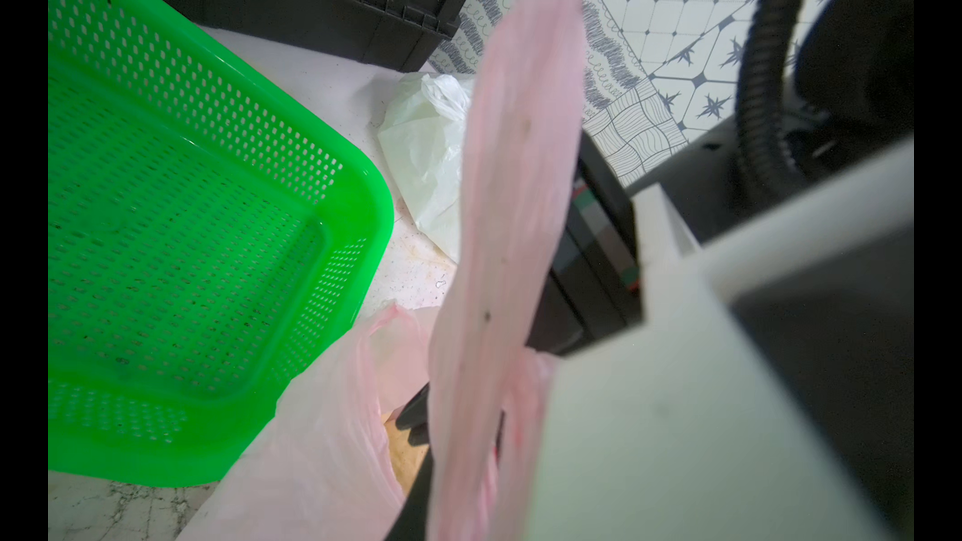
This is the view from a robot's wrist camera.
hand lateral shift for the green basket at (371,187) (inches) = left 4.1
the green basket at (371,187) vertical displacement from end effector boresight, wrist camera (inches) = up 0.5
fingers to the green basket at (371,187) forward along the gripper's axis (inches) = 9.6
